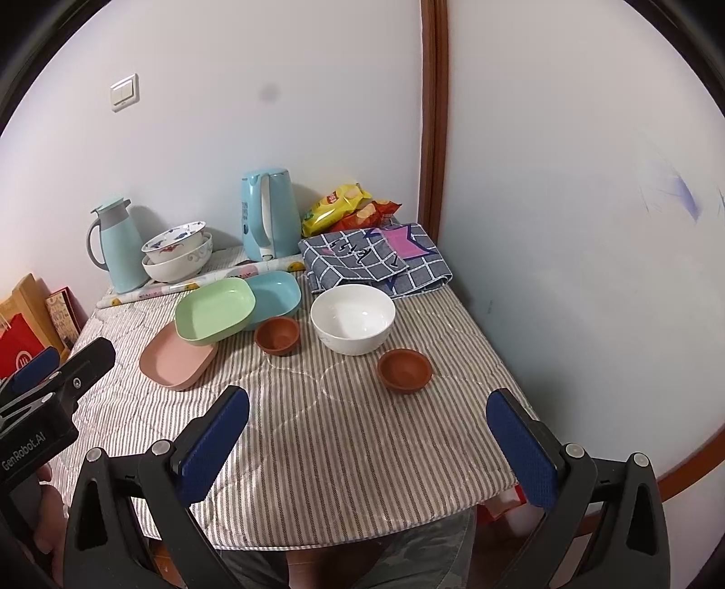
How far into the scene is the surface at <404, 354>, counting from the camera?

approximately 379 millimetres

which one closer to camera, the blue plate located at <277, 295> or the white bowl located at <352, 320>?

the white bowl

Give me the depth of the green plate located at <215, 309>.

approximately 436 millimetres

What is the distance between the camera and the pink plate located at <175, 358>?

approximately 383 millimetres

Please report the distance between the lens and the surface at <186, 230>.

approximately 610 millimetres

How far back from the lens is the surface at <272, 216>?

approximately 545 millimetres

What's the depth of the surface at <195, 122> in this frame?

approximately 474 millimetres

